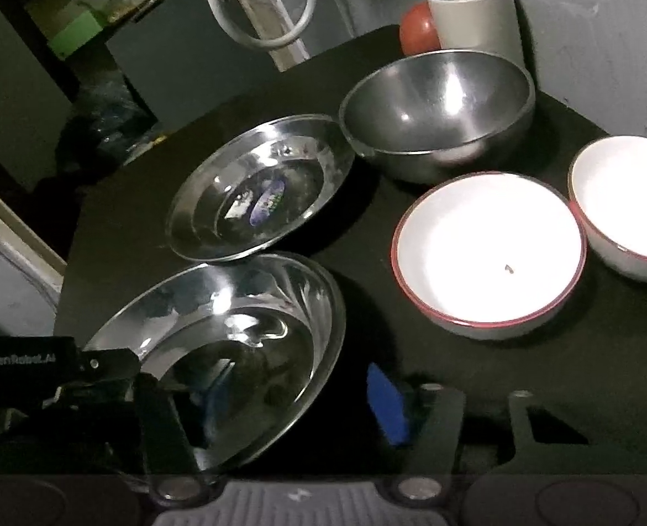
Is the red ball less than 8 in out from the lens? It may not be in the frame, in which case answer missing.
no
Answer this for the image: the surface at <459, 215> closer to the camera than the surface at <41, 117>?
yes
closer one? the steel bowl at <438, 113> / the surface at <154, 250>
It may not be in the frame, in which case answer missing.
the steel bowl at <438, 113>
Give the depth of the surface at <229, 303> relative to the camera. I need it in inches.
approximately 8.8 in
